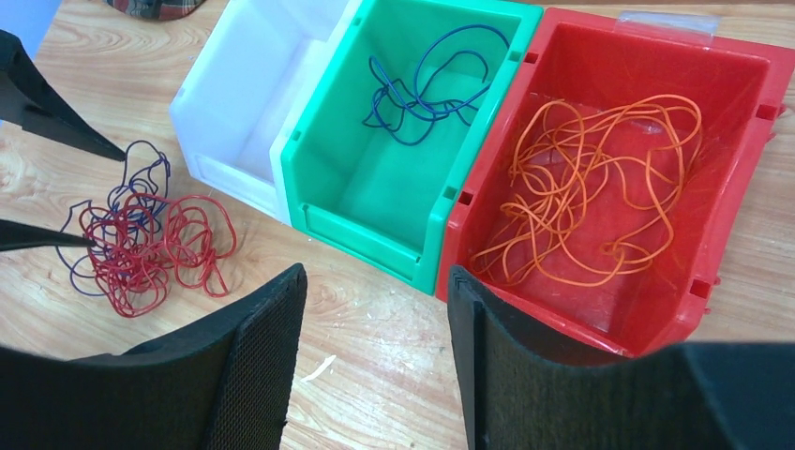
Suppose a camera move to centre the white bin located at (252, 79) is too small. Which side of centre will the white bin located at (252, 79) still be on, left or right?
left
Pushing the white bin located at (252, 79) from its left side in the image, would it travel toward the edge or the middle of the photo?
the middle
